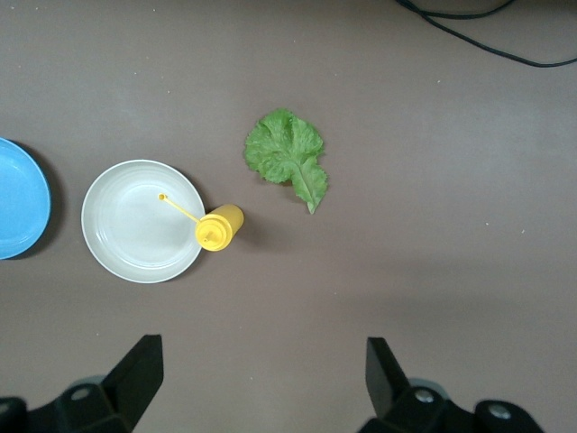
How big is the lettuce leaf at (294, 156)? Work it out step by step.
Real size ≈ 14.6 cm
Endpoints: (253, 127), (327, 180)
Size in the image = √((327 - 253)² + (180 - 127)²) = 91 px
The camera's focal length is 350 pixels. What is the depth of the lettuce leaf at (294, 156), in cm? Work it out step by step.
Distance = focal length · real size / size in the image = 350 · 14.6 / 91 = 56.2 cm
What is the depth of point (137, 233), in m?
0.574
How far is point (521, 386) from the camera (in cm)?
62.9
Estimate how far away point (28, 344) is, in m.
0.602
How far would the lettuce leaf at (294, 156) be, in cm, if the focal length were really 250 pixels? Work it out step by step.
Distance = focal length · real size / size in the image = 250 · 14.6 / 91 = 40.1 cm
